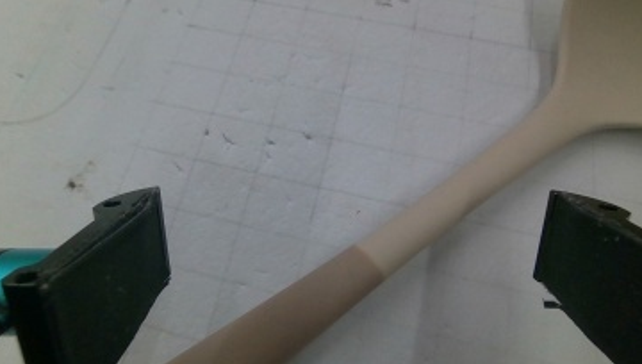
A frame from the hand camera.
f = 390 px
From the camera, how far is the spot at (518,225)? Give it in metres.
~0.136 metres
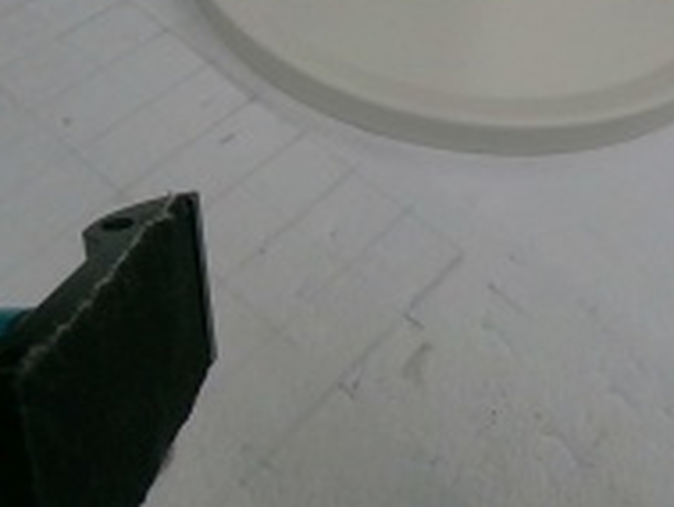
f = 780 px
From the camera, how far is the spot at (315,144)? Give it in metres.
~0.218 metres
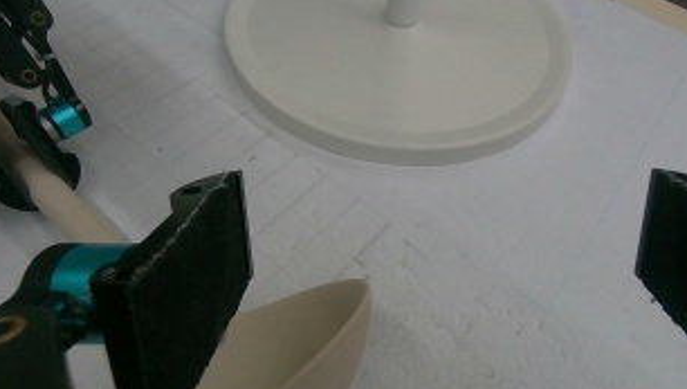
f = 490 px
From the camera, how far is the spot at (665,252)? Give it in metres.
~0.087 metres
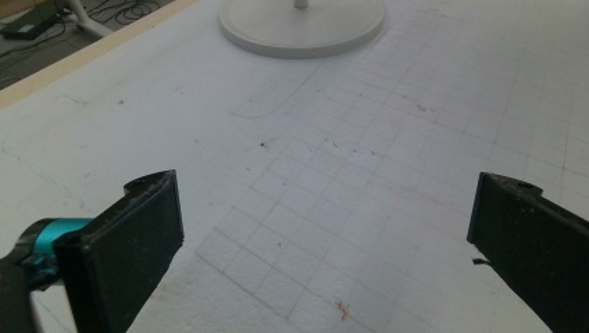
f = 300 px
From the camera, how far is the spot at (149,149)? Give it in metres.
~0.250 metres
